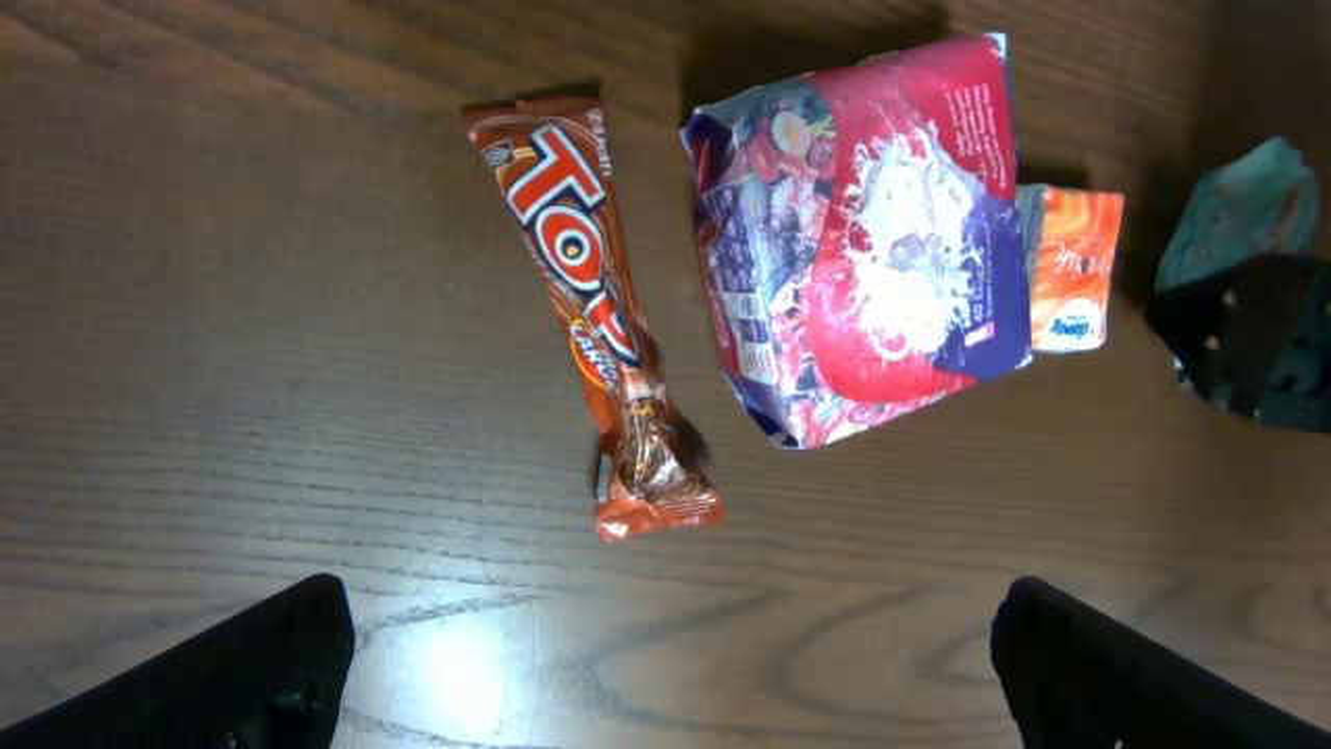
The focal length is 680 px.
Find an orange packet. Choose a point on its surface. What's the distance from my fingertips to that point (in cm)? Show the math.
Where the fingertips would meet: at (665, 615), depth ≈ 9.5 cm
Orange packet: at (537, 138), depth ≈ 23.4 cm
Ahead = object depth - fingertip depth = 23.4 - 9.5 = 13.9 cm
Right of the fingertips ≈ -4.6 cm
Down from the fingertips ≈ -11.6 cm
Straight-line distance = √(ahead² + right² + down²) = √(13.9² + (-4.6)² + (-11.6)²) = 18.7 cm
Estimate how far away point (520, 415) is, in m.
0.273
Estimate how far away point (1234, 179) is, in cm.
33.3
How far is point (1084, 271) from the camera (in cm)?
30.5
